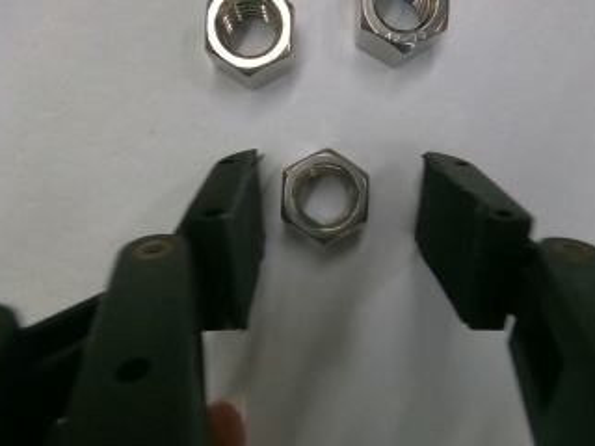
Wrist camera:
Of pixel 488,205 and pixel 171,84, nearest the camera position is pixel 488,205.
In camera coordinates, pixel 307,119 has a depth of 11 cm.
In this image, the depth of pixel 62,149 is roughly 11 cm.
